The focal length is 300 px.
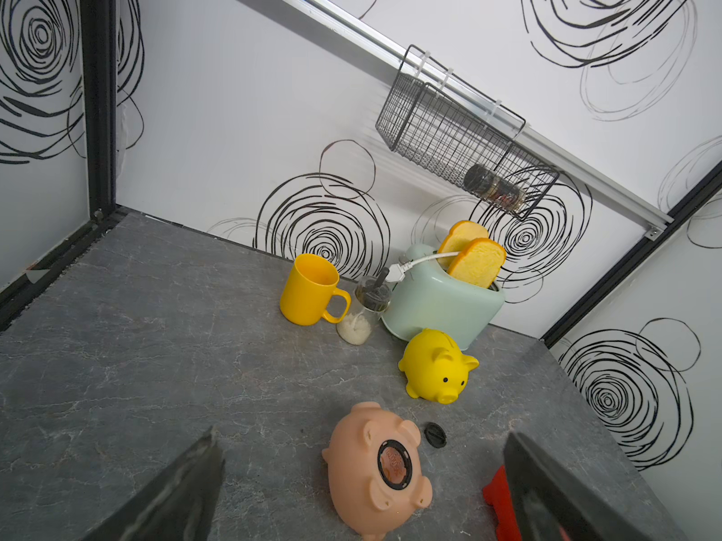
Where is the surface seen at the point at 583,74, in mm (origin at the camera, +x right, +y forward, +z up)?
(417, 570, 344)

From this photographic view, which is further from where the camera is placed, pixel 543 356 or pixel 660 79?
pixel 543 356

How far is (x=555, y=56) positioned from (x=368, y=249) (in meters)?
0.49

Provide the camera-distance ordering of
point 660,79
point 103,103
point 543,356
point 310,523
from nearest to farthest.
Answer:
point 310,523 < point 103,103 < point 660,79 < point 543,356

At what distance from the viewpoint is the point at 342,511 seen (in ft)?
1.02

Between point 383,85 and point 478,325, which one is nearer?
point 383,85

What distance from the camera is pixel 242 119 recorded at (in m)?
0.56

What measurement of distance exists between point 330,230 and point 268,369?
0.34m

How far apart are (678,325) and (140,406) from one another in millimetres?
1048

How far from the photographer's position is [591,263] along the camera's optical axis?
2.707 ft

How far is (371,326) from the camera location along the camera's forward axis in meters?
0.55

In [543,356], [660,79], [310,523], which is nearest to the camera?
[310,523]

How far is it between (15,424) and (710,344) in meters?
1.13

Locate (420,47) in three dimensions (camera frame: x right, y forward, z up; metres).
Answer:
(0.102, 0.520, 0.357)

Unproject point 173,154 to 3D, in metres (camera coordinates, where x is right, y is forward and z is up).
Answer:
(-0.357, 0.580, 0.206)

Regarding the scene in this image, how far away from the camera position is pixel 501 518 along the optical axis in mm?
408

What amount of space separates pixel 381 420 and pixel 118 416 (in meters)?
0.28

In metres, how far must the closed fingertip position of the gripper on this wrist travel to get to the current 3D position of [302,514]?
0.32

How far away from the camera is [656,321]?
73.7cm

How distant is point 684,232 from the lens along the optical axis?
2.422 feet

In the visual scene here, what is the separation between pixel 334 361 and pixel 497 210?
505mm

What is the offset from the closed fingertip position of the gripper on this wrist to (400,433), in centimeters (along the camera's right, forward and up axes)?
(4.4, 24.6, -12.1)

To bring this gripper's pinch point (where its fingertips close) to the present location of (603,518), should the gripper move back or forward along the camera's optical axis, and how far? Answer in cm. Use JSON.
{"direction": "back", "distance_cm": 3.4}

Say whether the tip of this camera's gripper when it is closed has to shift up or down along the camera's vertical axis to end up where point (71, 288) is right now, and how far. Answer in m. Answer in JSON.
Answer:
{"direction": "up", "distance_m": 0.029}

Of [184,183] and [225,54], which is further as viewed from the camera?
[184,183]

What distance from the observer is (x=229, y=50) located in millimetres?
506

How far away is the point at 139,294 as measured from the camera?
44.8 centimetres
